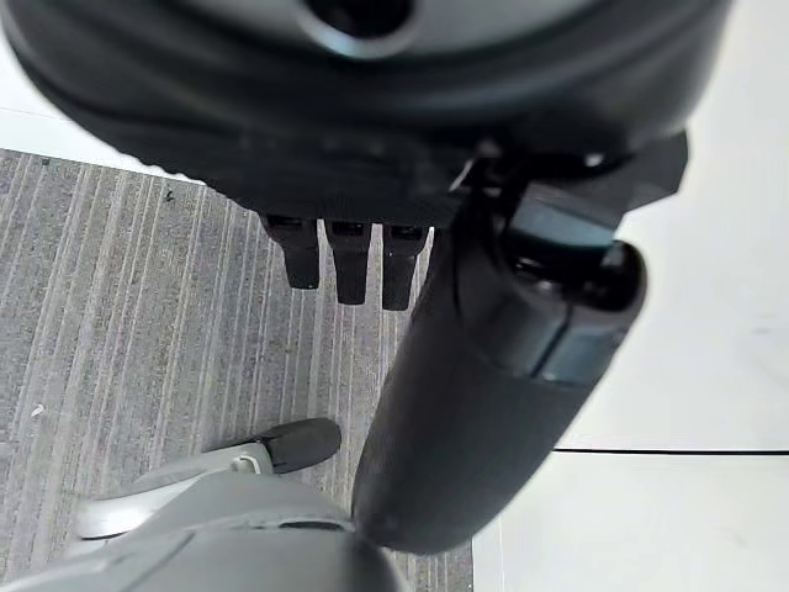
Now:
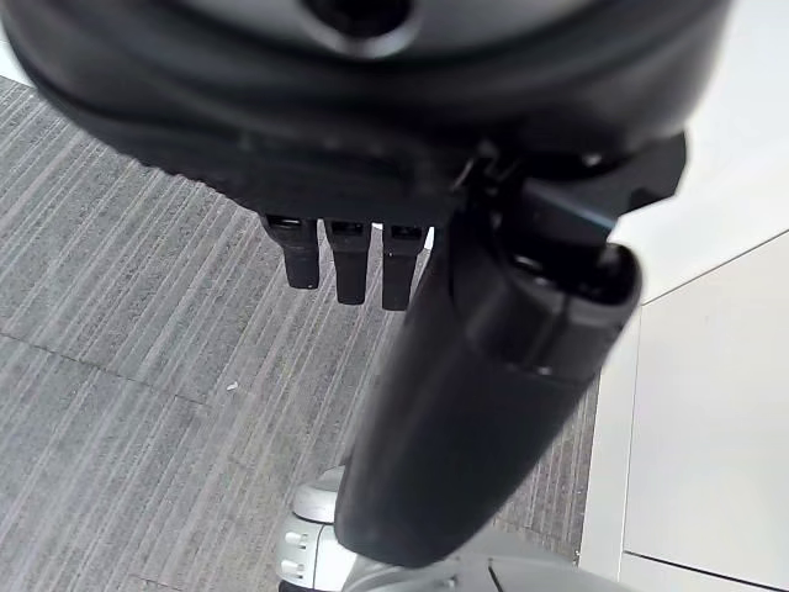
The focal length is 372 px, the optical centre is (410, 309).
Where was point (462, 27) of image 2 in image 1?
on the gripper
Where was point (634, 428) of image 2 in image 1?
hidden
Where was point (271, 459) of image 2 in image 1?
[114, 476]
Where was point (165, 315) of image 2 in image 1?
out of view
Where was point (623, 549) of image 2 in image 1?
hidden
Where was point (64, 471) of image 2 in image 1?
out of view
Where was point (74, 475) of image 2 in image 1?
out of view
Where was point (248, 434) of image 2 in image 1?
[75, 458]
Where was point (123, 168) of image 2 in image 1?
out of view
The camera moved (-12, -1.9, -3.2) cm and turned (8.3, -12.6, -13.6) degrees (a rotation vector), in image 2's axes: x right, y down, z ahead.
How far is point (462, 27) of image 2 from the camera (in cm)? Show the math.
Same point in image 1: it moves with the camera, so can't triangulate
Depth ≈ 4.4 cm
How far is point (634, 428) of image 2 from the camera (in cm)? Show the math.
Same point in image 1: hidden, so can't triangulate
Depth ≈ 64.0 cm
